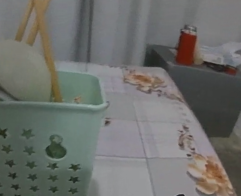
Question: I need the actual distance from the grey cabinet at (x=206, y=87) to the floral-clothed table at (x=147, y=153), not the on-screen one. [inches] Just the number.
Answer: 33.8

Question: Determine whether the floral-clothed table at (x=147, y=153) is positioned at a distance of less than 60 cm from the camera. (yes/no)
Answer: Yes

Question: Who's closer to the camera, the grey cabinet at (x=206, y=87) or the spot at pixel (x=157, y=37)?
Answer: grey cabinet at (x=206, y=87)

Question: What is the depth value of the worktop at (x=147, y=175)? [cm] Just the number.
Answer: 29.3

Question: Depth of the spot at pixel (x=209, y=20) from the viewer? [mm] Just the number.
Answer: 1237

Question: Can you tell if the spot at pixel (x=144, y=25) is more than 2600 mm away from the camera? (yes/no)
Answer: No

